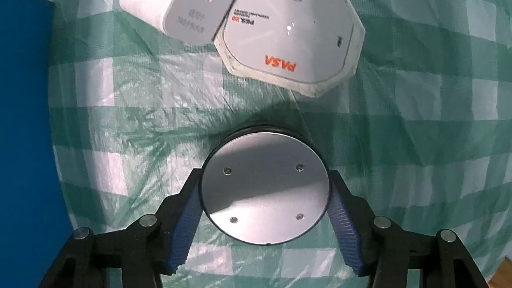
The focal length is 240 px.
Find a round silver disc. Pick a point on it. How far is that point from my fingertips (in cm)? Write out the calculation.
Where the fingertips would meet: at (266, 180), depth ~ 12.9 cm
Round silver disc: at (264, 188), depth ~ 10.4 cm
Forward = object depth - fingertip depth = 10.4 - 12.9 = -2.5 cm
Right of the fingertips ~ -0.1 cm
Down from the fingertips ~ -0.4 cm
Distance = sqrt(forward**2 + right**2 + down**2) = sqrt((-2.5)**2 + (-0.1)**2 + (-0.4)**2) = 2.5 cm
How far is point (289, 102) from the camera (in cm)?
12.3
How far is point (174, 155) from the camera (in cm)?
12.9
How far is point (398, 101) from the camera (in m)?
0.12
